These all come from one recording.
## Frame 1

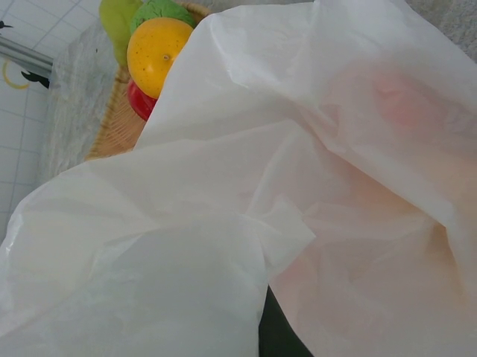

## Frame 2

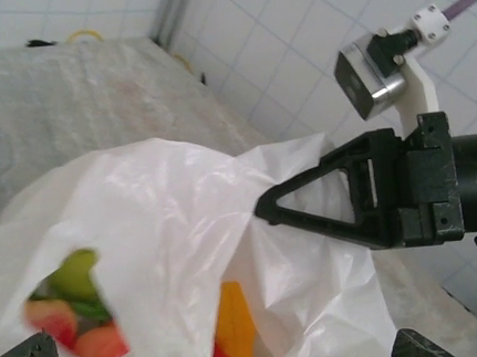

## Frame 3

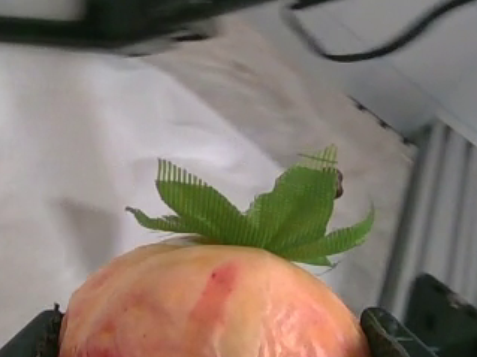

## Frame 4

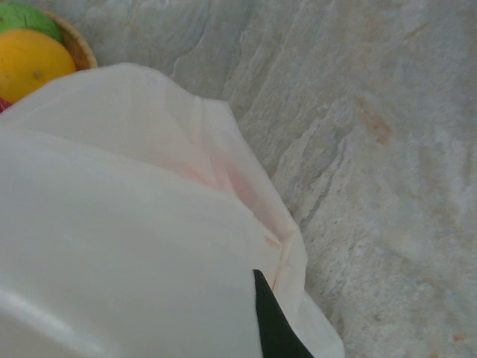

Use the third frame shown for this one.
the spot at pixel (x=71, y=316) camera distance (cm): 8.6
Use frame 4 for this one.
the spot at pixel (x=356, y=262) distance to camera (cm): 26.8
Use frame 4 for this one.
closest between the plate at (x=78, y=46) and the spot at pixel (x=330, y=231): spot at pixel (x=330, y=231)
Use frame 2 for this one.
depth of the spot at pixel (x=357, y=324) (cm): 23.5
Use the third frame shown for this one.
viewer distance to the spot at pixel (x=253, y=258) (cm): 8.3
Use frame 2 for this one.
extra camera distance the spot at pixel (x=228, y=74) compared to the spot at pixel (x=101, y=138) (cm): 26.7
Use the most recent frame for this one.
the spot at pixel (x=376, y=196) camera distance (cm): 27.6
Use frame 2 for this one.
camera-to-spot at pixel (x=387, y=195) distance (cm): 23.9
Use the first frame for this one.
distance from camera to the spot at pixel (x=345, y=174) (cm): 20.7
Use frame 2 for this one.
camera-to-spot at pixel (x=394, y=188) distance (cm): 24.0
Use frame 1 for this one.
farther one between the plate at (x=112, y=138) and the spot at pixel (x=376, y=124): plate at (x=112, y=138)
